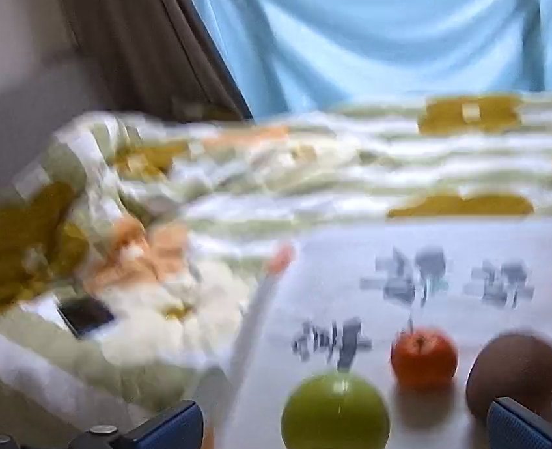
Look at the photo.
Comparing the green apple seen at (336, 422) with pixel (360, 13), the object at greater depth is pixel (360, 13).
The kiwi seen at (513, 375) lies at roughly 0.217 metres from the camera.
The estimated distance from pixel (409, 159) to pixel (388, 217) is 0.257 metres.
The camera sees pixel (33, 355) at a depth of 0.712 metres.
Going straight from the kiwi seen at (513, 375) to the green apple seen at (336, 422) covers 0.095 metres.
